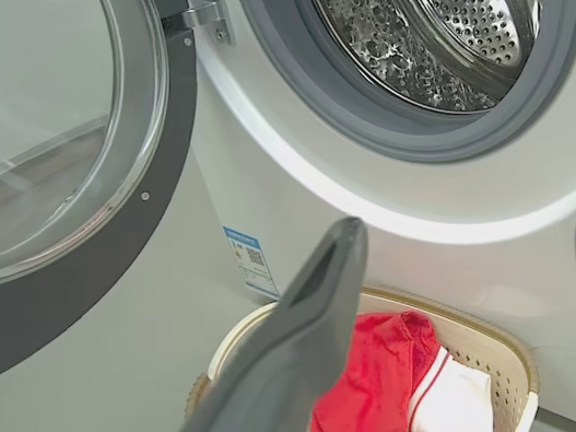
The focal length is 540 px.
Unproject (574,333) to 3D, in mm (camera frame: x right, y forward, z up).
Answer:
(246, 424, -104)

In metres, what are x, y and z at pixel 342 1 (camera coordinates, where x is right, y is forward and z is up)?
(0.069, 0.706, 0.278)

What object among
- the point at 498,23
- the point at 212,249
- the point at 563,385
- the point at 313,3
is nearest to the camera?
the point at 563,385

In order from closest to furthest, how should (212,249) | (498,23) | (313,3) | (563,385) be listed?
1. (563,385)
2. (313,3)
3. (498,23)
4. (212,249)

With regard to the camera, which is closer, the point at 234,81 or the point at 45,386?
the point at 234,81

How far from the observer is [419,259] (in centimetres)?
49.9

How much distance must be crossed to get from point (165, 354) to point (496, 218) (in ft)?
1.636

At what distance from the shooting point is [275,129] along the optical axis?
569mm

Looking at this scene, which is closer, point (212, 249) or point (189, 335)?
point (189, 335)

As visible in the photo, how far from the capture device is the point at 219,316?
0.799m

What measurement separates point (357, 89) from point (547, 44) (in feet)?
0.770

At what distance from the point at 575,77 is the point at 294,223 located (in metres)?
0.345

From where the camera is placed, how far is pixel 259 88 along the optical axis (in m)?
0.557

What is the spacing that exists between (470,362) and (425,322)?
0.063 m

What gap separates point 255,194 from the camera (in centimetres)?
62.5

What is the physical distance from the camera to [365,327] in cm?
54.4

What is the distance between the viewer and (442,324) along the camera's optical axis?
0.507 m

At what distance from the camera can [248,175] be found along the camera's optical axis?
2.008 feet

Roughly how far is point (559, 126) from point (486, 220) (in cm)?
11.3

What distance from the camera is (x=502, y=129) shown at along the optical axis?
1.265 feet

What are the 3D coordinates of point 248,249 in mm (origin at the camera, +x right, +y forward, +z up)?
(-46, 699, -42)

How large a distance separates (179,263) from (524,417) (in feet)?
2.135

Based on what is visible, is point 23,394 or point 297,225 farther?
point 23,394
